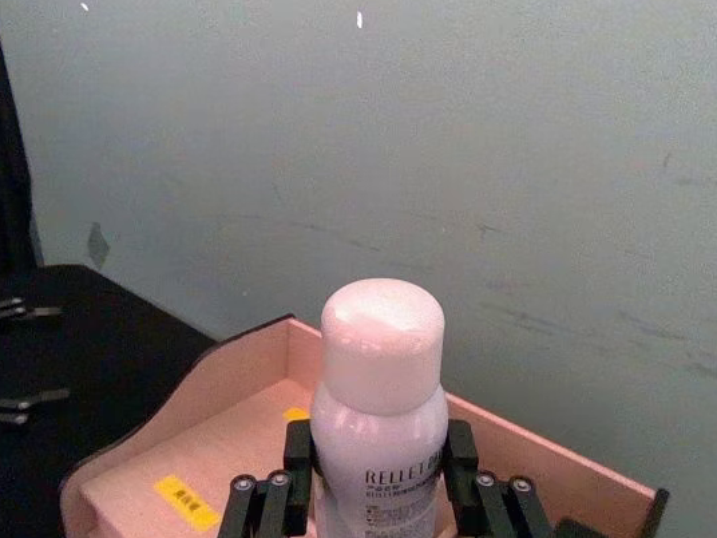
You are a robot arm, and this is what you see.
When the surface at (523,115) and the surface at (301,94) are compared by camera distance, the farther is the surface at (301,94).
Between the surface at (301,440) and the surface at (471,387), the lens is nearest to the surface at (301,440).
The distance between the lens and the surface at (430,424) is 14.3 cm.
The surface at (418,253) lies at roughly 43.8 cm from the camera.
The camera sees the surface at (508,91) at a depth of 35.7 cm.
